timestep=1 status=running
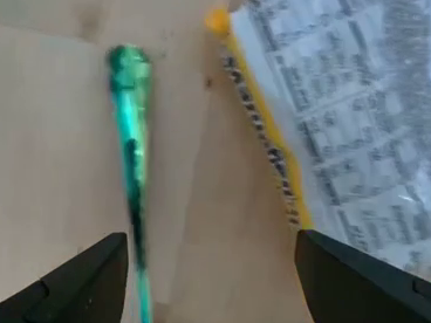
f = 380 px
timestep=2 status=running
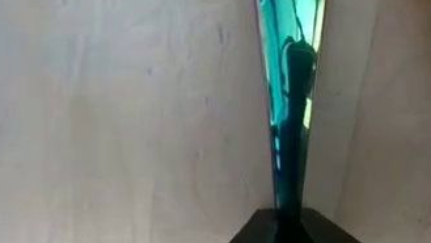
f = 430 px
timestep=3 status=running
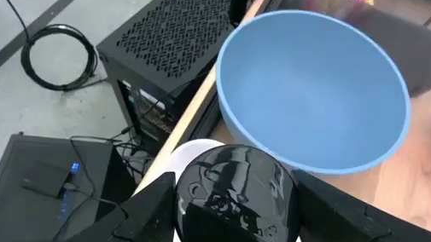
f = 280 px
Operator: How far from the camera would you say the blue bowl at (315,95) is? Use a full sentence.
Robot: The blue bowl at (315,95) has a depth from the camera of 26.9 centimeters.
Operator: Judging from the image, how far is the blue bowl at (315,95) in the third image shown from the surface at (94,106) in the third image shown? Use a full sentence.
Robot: The actual distance between the blue bowl at (315,95) in the third image shown and the surface at (94,106) in the third image shown is close to 114.1 centimeters.
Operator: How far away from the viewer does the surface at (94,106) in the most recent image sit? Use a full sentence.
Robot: The distance from the camera to the surface at (94,106) in the most recent image is 121.6 centimeters.
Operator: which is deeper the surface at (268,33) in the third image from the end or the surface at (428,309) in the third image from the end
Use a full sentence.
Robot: Comparing the surface at (268,33) in the third image from the end with the surface at (428,309) in the third image from the end, the object at greater depth is the surface at (268,33) in the third image from the end.
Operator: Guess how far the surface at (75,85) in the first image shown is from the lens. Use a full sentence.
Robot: From the lens, the surface at (75,85) in the first image shown is about 14.1 centimeters away.
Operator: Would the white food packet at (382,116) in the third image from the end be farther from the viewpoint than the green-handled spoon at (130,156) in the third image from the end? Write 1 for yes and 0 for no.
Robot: 0
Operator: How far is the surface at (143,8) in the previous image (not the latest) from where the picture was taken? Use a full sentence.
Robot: The estimated depth of the surface at (143,8) in the previous image (not the latest) from the camera is 9.6 centimeters.
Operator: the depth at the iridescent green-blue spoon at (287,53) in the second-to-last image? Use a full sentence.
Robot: The iridescent green-blue spoon at (287,53) in the second-to-last image lies at roughly 8.9 centimeters from the camera.
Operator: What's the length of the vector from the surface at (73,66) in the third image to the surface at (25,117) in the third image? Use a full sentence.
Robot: The surface at (25,117) in the third image lies at a distance from the surface at (73,66) in the third image of about 31.5 centimeters.
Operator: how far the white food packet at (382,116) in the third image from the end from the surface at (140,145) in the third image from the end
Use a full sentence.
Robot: The distance separating the white food packet at (382,116) in the third image from the end and the surface at (140,145) in the third image from the end is roughly 8.3 centimeters.
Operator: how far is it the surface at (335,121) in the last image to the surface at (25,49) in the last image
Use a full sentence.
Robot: The surface at (335,121) in the last image and the surface at (25,49) in the last image sit about 115.8 centimeters from each other.
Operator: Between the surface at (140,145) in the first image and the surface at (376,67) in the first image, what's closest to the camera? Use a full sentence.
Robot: In the depth comparison of the surface at (140,145) in the first image and the surface at (376,67) in the first image, the closer one is the surface at (376,67) in the first image.
